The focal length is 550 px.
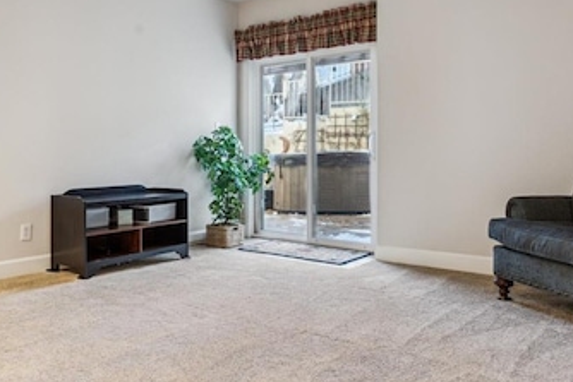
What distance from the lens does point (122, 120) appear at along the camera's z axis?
466 centimetres

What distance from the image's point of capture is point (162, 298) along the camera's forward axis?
11.2ft

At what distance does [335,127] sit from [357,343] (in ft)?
9.91

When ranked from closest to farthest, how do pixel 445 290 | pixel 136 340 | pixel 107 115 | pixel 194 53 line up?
pixel 136 340 → pixel 445 290 → pixel 107 115 → pixel 194 53

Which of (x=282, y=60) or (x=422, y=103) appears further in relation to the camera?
(x=282, y=60)

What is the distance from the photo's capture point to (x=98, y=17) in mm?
4398

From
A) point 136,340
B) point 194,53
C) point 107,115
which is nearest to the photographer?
point 136,340

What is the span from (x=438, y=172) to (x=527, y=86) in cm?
89

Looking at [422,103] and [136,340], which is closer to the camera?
[136,340]

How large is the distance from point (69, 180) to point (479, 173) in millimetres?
3169

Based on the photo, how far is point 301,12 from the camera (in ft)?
17.8

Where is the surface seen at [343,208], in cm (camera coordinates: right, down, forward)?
(53, 16, 551)

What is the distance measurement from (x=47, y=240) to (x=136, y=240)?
2.25 feet

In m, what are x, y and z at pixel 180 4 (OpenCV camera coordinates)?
(-1.03, -1.82, 5.19)

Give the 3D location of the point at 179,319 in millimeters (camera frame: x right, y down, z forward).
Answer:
(-587, 693, 2995)

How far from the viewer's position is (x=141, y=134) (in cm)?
485

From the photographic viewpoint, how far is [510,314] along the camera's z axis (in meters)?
3.31

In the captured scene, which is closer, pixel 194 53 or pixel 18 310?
pixel 18 310

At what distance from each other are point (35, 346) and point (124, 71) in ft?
9.27

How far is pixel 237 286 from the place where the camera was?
3.78 metres

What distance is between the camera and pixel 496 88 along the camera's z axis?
4287 mm

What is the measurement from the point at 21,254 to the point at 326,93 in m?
3.16

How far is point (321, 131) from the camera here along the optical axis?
554 cm
